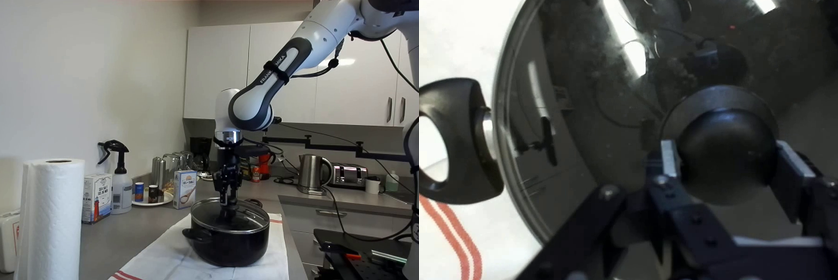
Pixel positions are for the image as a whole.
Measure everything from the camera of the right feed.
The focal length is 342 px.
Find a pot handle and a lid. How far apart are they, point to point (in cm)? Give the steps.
Pot handle: pixel (458, 180), depth ≈ 21.2 cm
Lid: pixel (803, 73), depth ≈ 19.6 cm
Offset in the image plane ≈ 21.6 cm
Depth offset = 21.2 − 19.6 = 1.6 cm
Distance = √(offset in the image plane² + depth offset²) = √(21.6² + 1.6²) = 21.7 cm
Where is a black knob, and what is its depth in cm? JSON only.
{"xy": [728, 135], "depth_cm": 15.2}
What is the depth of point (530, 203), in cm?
21.5
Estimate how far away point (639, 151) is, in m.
0.207
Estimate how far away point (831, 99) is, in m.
0.199
